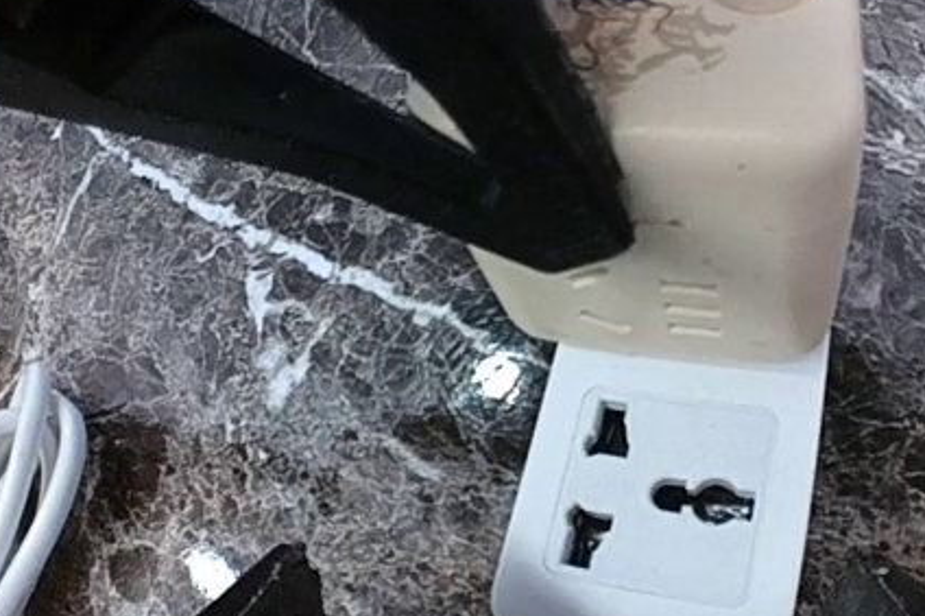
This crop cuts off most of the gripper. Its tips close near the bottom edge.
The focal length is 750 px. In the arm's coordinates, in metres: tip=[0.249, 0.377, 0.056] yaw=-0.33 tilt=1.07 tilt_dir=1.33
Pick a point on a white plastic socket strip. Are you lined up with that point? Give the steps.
White plastic socket strip: pixel (664, 529)
Where the gripper would land, going straight down: (597, 605)
Offset right in the picture ≈ 0.011 m
Offset up in the picture ≈ 0.012 m
Picture right, in the arm's axes = (cos(yaw), sin(yaw)) = (cos(-0.33), sin(-0.33)) = (0.946, -0.324)
Picture up, in the arm's axes = (-sin(yaw), cos(yaw)) = (0.324, 0.946)
Move = offset right · picture right + offset up · picture up = 0.011 · (0.946, -0.324) + 0.012 · (0.324, 0.946) = (0.014, 0.008) m
Target = tip + move = (0.249, 0.377) + (0.014, 0.008) = (0.263, 0.385) m
Length of the move = √(0.014² + 0.008²) = 0.016 m
Lined up (within 0.02 m)? 0.016 < 0.02, so yes
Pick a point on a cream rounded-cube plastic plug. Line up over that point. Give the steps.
Cream rounded-cube plastic plug: pixel (697, 103)
Where the gripper would land, going straight down: (597, 605)
Offset right in the picture ≈ 0.021 m
Offset up in the picture ≈ 0.044 m
Picture right, in the arm's axes = (cos(yaw), sin(yaw)) = (cos(-0.33), sin(-0.33)) = (0.946, -0.324)
Picture up, in the arm's axes = (-sin(yaw), cos(yaw)) = (0.324, 0.946)
Move = offset right · picture right + offset up · picture up = 0.021 · (0.946, -0.324) + 0.044 · (0.324, 0.946) = (0.034, 0.035) m
Target = tip + move = (0.249, 0.377) + (0.034, 0.035) = (0.283, 0.412) m
Length of the move = √(0.034² + 0.035²) = 0.049 m
Already lined up (within 0.02 m)? 0.049 ≥ 0.02, so no
